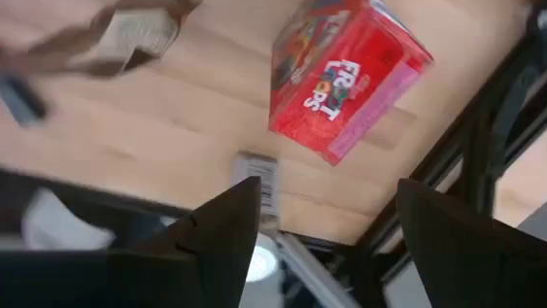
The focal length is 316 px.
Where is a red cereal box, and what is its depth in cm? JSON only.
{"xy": [343, 65], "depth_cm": 13.5}
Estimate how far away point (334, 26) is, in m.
0.143
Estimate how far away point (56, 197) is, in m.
0.322
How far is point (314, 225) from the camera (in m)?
0.373
